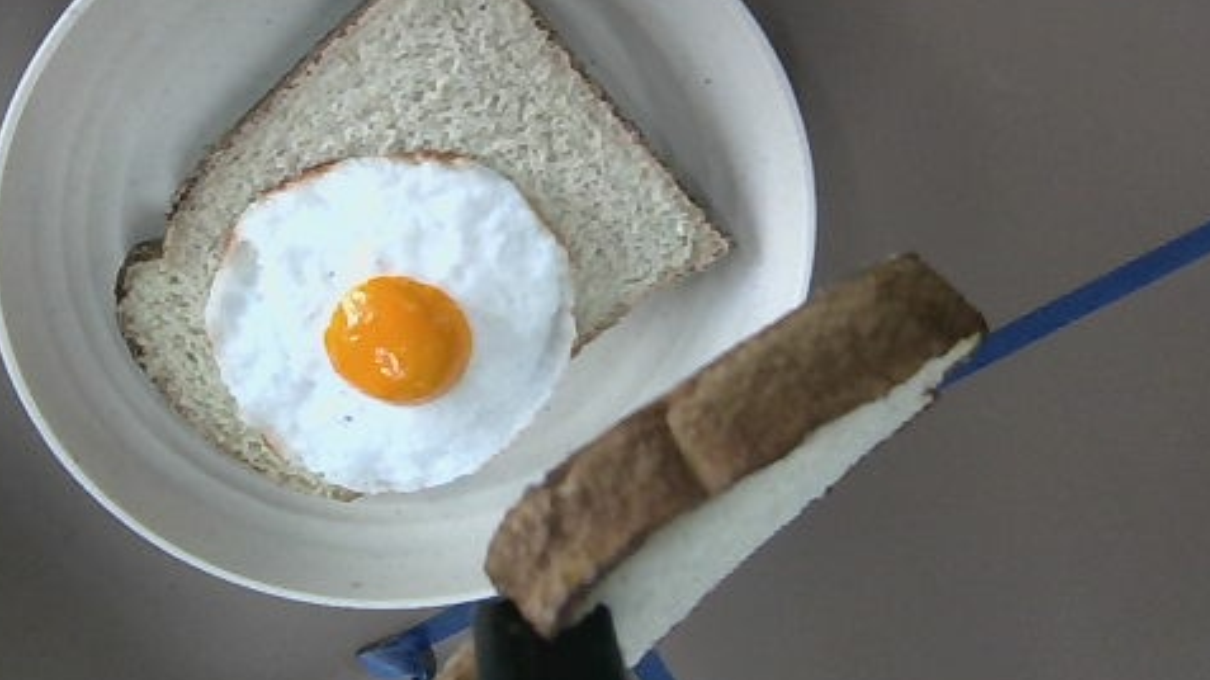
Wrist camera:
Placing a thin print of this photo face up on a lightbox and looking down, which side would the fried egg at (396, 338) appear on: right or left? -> left
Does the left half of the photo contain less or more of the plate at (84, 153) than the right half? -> more
